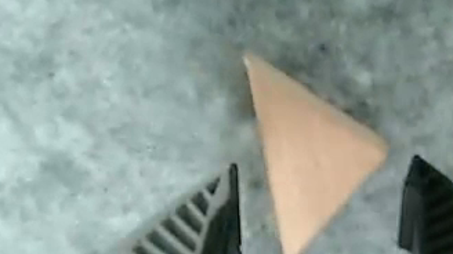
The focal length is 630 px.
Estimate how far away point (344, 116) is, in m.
0.12
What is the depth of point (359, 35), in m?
0.12
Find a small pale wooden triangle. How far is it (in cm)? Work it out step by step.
Position in the image: (322, 153)
Endpoints: (265, 159), (380, 137)
Apparent size = √((380 − 265)² + (159 − 137)²) = 117 px
Real size ≈ 2.4 cm
Depth = focal length × real size / apparent size = 630 × 2.4 / 117 = 12.9 cm
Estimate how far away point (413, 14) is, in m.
0.12
